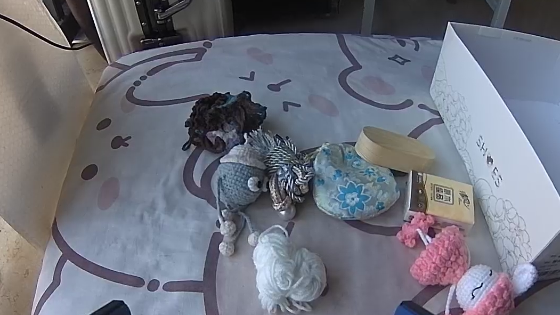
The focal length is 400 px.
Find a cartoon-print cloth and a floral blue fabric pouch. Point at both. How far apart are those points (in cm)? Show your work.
Cartoon-print cloth: pixel (137, 235), depth ≈ 40.1 cm
Floral blue fabric pouch: pixel (350, 187), depth ≈ 38.4 cm
Offset in the image plane ≈ 22.2 cm
Depth offset = 40.1 - 38.4 = 1.7 cm
Total distance = sqrt(offset in the image plane^2 + depth offset^2) = sqrt(22.2^2 + 1.7^2) = 22.3 cm
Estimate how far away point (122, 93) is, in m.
0.55
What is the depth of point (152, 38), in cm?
61.7
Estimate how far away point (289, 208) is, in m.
0.40
